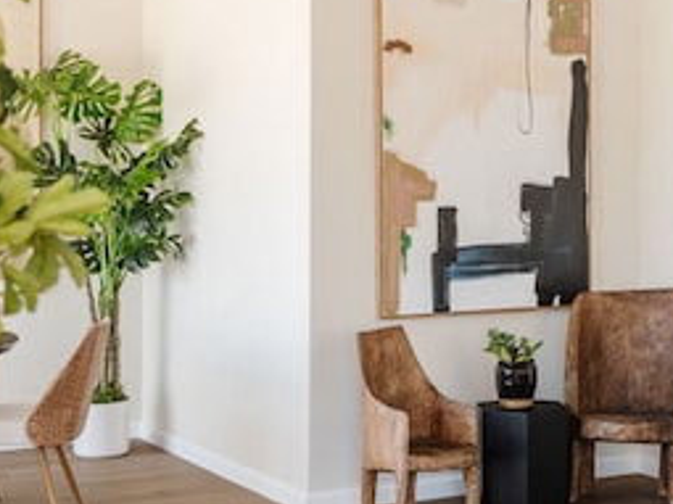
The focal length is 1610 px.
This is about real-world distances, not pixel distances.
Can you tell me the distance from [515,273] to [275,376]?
1098 millimetres

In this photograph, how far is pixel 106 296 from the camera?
25.2ft

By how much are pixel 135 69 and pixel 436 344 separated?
95.1 inches

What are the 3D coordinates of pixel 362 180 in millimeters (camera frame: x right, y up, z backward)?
(107, 287, -6493)

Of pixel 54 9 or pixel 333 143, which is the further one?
pixel 54 9

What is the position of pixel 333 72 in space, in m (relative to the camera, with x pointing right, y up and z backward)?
(-0.01, 0.72, -6.41)

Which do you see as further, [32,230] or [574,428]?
[574,428]

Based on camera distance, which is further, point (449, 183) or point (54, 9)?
point (54, 9)

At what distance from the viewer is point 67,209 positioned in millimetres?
1733

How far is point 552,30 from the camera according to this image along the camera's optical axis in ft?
22.4

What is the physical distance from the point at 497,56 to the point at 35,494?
267cm

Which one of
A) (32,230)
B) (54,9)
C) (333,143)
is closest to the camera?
(32,230)

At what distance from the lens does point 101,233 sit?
7.58 metres

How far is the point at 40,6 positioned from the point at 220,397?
217 cm

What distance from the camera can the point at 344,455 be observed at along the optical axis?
6542 mm

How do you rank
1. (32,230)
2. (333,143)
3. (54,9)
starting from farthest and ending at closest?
1. (54,9)
2. (333,143)
3. (32,230)

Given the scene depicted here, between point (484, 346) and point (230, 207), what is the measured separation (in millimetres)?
1295

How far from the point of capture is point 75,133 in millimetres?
7947

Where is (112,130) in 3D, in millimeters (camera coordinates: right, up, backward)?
(-1035, 566, -7586)

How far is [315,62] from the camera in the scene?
637cm

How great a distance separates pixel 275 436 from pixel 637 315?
1.60 m

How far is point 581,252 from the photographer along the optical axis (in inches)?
274

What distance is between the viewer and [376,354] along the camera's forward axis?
20.8ft
